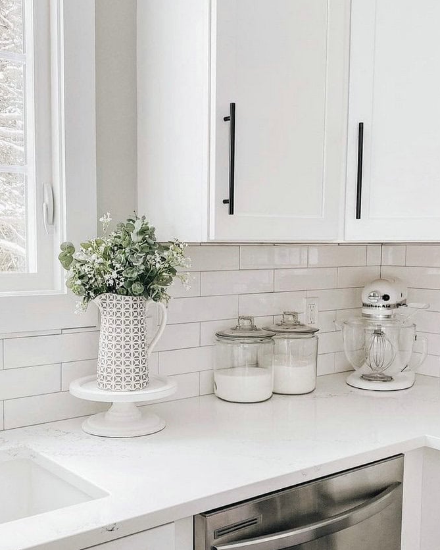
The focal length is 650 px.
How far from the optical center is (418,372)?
2.33m

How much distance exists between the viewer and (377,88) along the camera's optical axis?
1802mm

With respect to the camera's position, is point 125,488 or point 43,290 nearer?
point 125,488

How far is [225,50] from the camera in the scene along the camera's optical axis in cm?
151

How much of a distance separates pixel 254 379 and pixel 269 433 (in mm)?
288

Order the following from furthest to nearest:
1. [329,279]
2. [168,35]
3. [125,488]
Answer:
[329,279], [168,35], [125,488]

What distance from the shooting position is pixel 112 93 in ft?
5.63

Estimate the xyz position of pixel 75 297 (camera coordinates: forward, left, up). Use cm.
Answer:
(164, 37, -6)

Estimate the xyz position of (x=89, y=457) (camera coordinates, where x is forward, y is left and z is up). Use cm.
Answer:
(136, 28, -39)

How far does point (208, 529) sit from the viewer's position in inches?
45.9

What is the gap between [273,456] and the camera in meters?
1.39

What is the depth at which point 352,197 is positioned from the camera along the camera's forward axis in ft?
5.98

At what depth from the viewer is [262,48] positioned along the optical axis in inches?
62.5

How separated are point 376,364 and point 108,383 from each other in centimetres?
101

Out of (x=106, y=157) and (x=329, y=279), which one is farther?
(x=329, y=279)

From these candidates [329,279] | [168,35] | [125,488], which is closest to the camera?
[125,488]

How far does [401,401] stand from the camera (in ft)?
6.28

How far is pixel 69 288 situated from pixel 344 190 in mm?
797

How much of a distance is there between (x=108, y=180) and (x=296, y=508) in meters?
0.95

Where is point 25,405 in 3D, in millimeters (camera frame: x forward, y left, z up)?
(1577, 484, -325)

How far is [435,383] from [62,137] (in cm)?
143

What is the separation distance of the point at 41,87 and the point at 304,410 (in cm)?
109
